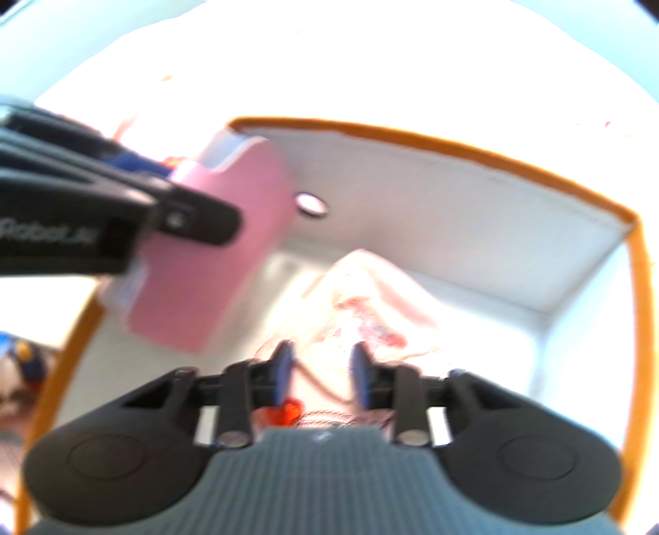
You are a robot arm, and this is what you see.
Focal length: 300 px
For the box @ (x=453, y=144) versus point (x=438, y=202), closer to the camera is the box @ (x=453, y=144).
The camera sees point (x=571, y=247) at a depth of 13 cm.
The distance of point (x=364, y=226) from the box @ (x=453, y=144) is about 9 cm.
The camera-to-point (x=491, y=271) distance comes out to 18 cm.
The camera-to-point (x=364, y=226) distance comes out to 20 cm.
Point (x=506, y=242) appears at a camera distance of 16 cm.
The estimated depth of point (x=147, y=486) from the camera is 4 cm.
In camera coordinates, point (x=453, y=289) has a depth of 21 cm.
